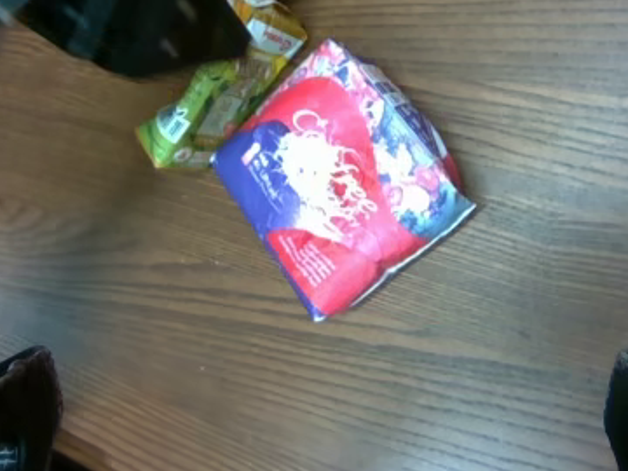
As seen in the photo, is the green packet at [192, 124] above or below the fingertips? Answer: The green packet at [192, 124] appears above the fingertips in the photo.
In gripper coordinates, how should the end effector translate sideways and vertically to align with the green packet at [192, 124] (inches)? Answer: Move 3.8 inches left and 2.4 inches down.
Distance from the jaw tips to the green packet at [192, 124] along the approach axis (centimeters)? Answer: Roughly 29.3 centimeters ahead of the tips.
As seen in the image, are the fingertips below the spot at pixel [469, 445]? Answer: No.
